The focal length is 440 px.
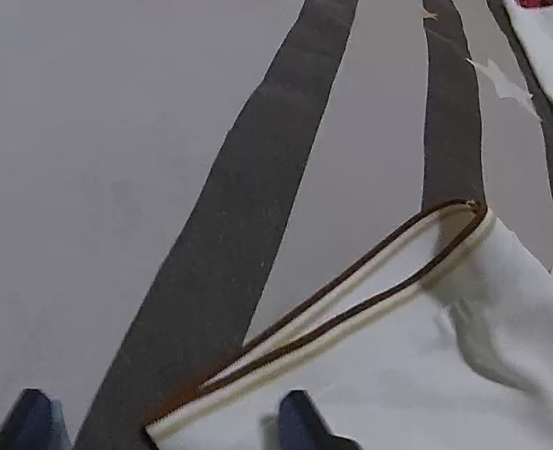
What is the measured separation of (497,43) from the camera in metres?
0.374

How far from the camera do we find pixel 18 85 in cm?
23.1

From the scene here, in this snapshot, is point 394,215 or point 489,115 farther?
point 489,115

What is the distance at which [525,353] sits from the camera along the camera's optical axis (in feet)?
0.553

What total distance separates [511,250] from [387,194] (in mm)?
70

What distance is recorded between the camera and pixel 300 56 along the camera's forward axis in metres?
0.280

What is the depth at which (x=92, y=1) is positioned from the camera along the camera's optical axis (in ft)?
0.986

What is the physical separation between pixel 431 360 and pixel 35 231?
179 millimetres

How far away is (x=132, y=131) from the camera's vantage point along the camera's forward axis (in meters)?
0.217

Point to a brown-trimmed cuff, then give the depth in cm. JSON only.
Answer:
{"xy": [348, 298], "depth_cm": 17.3}

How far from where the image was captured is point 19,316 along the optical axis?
0.151 metres

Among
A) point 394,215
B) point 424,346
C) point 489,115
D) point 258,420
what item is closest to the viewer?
point 258,420

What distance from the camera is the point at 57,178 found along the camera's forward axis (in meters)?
0.193

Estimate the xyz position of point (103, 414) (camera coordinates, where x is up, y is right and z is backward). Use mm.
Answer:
(-68, -60, -137)

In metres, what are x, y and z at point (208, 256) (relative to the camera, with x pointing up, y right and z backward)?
(-0.013, -0.028, -0.181)

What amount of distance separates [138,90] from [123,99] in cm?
1.1

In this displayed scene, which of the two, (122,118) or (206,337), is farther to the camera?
(122,118)

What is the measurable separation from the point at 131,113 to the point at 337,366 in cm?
16.7
